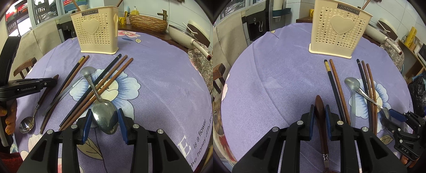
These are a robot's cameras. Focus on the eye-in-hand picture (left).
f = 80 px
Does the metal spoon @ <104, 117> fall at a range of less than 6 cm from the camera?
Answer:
No
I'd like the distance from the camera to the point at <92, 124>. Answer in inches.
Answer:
Around 4.5 in
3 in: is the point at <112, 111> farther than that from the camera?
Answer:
Yes
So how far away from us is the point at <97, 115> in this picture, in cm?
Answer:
Around 10.9 cm
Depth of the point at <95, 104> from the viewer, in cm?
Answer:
Around 12.4 cm
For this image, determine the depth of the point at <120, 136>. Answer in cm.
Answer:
Around 10.0 cm
